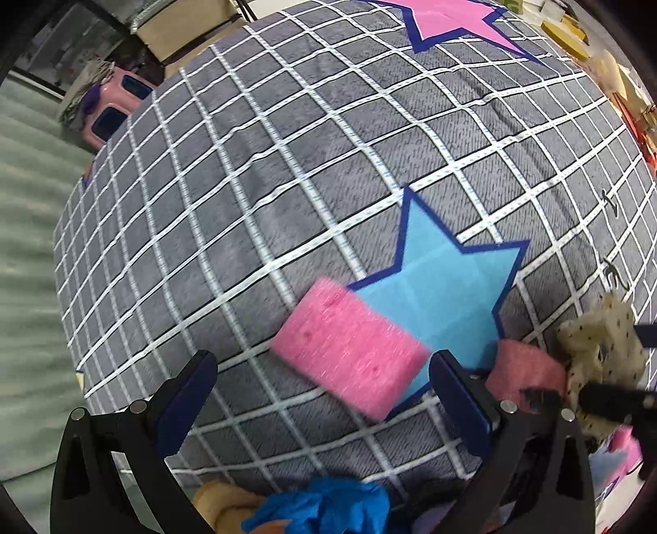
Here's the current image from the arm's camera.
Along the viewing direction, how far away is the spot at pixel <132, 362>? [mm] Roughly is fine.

160

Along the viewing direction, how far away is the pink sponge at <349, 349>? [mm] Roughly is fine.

126

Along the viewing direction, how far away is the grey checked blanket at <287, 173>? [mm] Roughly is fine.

140

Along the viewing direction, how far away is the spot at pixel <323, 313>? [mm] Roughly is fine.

130

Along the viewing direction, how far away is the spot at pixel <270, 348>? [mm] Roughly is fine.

136

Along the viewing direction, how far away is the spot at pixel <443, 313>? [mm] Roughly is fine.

119

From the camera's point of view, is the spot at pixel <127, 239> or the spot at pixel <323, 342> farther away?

spot at pixel <127, 239>

